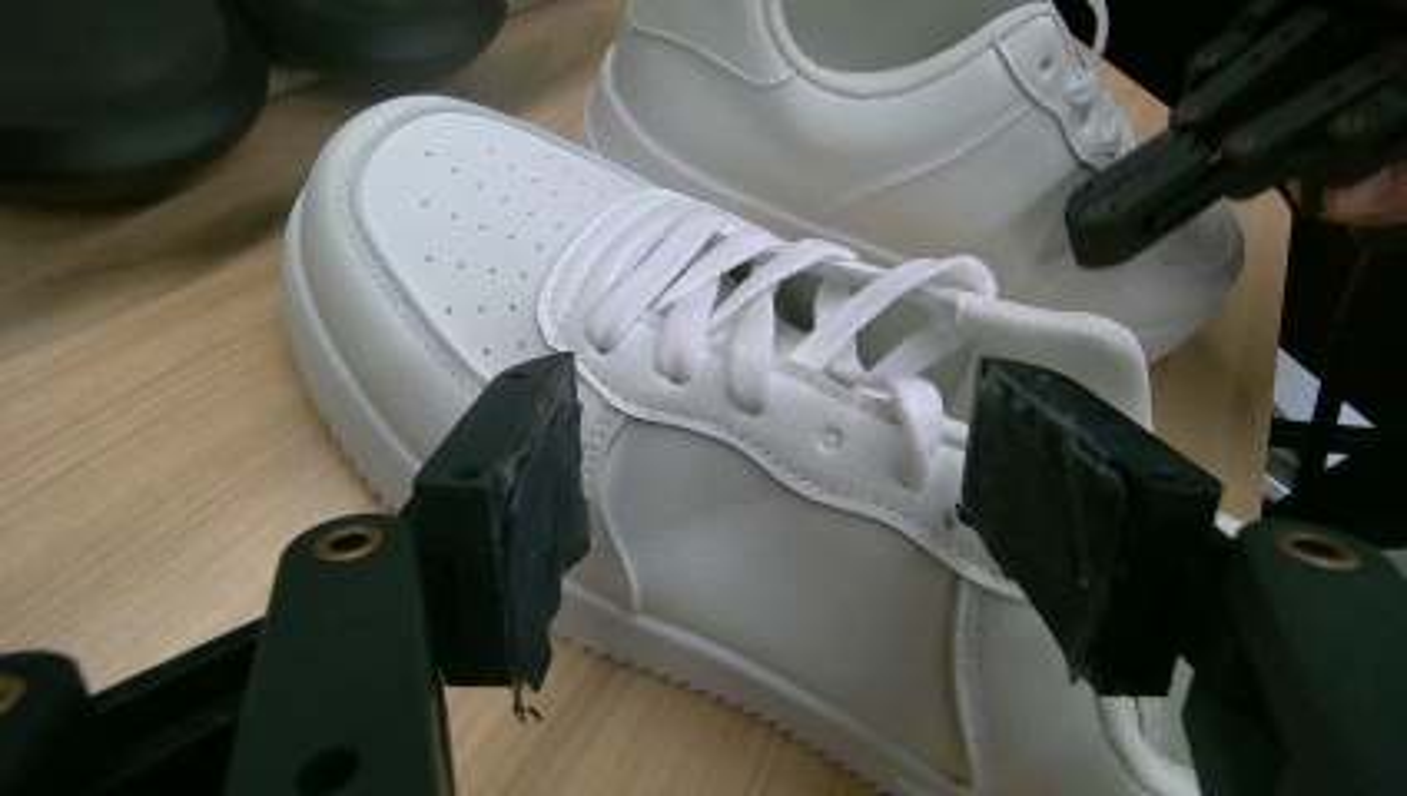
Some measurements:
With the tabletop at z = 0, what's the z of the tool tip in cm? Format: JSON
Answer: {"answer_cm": 10}
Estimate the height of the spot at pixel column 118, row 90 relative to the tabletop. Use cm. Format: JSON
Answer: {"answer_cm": 4}
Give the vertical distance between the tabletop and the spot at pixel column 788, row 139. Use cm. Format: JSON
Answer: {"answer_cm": 6}
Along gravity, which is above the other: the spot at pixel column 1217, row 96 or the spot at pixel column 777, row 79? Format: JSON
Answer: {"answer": "spot at pixel column 1217, row 96"}
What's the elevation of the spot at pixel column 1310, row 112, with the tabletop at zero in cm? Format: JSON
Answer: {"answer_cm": 12}
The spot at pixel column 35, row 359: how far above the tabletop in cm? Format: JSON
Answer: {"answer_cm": 0}
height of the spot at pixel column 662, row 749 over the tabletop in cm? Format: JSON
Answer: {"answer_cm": 0}
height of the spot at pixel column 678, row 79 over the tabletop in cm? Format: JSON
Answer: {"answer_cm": 5}
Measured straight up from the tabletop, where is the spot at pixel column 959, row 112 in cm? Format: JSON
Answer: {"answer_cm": 8}
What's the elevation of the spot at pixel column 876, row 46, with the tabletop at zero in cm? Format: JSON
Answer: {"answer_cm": 8}
